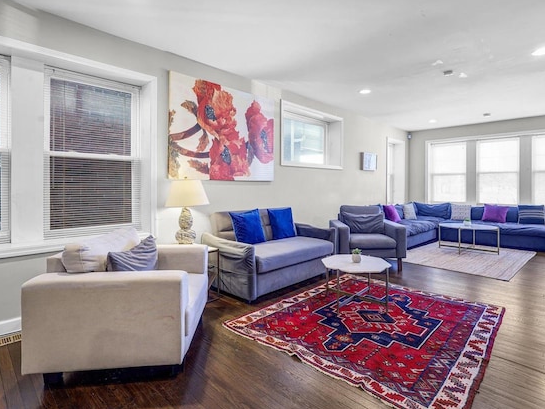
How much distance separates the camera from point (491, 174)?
6496mm

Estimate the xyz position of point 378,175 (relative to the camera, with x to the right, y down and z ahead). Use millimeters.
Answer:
(2334, -637, 6617)

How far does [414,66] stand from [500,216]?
13.7 feet

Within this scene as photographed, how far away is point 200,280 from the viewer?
2.54 meters

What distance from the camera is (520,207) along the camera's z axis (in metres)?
5.80

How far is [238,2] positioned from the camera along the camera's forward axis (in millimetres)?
2422

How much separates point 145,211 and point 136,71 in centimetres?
142

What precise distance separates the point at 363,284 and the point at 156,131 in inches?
113

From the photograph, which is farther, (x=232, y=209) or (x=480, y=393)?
(x=232, y=209)

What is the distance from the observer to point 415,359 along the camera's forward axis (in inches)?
79.0

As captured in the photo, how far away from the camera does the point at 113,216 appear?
326 centimetres

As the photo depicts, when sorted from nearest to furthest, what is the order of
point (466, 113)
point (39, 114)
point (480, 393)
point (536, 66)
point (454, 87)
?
point (480, 393), point (39, 114), point (536, 66), point (454, 87), point (466, 113)

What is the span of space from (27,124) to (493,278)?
16.9ft

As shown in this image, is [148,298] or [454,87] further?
[454,87]

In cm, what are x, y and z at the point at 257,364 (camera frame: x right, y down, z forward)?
(-9, 105, 204)

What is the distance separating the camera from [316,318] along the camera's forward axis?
268 cm

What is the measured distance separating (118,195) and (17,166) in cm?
85

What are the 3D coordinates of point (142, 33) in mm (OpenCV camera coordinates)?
(-1221, -1619, 2982)

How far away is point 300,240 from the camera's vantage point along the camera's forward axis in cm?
389

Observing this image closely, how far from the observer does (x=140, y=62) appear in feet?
10.5

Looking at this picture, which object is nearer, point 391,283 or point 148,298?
point 148,298

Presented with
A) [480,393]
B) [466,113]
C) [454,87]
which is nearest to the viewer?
[480,393]

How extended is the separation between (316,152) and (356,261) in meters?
2.91
